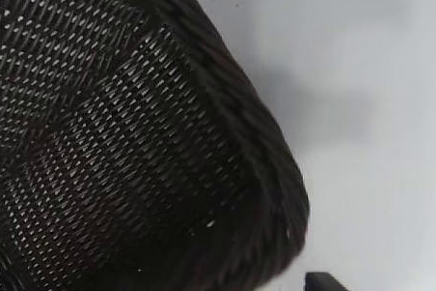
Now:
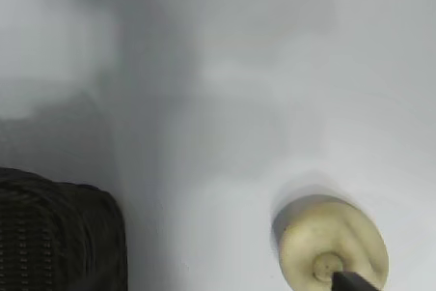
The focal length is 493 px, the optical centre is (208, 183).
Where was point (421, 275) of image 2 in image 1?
out of view
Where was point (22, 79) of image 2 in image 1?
[293, 102]
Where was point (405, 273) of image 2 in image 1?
out of view
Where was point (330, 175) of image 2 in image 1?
out of view
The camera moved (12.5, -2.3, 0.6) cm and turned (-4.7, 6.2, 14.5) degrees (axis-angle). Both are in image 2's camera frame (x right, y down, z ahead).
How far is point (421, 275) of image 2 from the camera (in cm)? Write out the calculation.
In image 1: out of view, so can't triangulate
Depth by eye ≈ 29.0 cm
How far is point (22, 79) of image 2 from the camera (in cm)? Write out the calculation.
In image 1: (293, 102)
Lens distortion: small
Corrected for the turn = (293, 102) rotated by (4.7, -6.2, -14.5) degrees = (212, 49)
Shift in x = 212 - 22 = 190 px
Pixels from centre = 212 - 208 = 4 px
Depth = (focal length × move right - pixels from centre × move ahead) / shift = (493 × 12.5 - 4 × 0.6) / 190 = (6162.5 - 2.4) / 190 = 6160.1 / 190 = 32.4 cm
